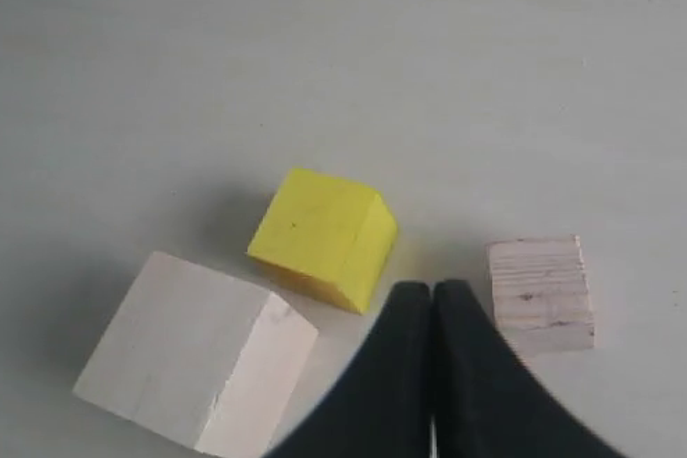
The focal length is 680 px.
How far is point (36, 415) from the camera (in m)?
0.428
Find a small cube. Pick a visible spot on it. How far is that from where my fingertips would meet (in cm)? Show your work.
Where the fingertips would meet: at (432, 333), depth ≈ 12.0 cm
Small cube: at (538, 279), depth ≈ 36.1 cm
Ahead = object depth - fingertip depth = 36.1 - 12.0 = 24.1 cm
Right of the fingertips ≈ 5.9 cm
Down from the fingertips ≈ 3.9 cm
Straight-line distance = √(ahead² + right² + down²) = √(24.1² + 5.9² + 3.9²) = 25.1 cm
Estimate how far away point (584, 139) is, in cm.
45.2
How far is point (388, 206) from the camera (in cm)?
45.4
